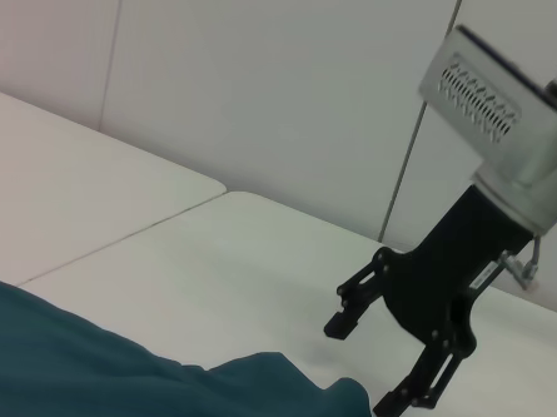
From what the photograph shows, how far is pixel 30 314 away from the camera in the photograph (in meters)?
0.529

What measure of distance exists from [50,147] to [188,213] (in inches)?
7.56

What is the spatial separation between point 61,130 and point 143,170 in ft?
0.424

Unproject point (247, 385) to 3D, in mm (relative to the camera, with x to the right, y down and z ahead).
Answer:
(-21, 119, 512)

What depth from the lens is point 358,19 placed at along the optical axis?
803 millimetres

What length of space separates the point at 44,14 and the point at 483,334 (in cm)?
63.8

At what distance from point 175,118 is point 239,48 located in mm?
119

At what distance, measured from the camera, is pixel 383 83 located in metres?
0.811

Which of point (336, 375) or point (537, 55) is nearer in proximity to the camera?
point (336, 375)

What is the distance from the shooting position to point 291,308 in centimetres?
64.2

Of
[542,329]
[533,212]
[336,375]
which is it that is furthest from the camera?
[542,329]

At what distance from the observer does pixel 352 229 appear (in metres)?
0.866

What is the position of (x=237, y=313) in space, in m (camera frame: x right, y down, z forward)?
(-0.033, 0.084, 0.609)

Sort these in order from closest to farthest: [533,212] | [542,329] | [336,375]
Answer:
[533,212] < [336,375] < [542,329]

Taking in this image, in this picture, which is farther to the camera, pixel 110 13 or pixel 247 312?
pixel 110 13

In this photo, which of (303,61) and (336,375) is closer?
(336,375)

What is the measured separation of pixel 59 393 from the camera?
459 millimetres

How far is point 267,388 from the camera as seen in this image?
1.683 ft

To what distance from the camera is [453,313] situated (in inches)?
18.02

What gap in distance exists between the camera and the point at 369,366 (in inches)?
23.04

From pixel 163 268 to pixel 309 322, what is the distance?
0.438 ft

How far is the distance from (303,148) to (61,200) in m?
0.275

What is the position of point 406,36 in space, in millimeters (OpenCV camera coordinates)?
(132, -177, 789)
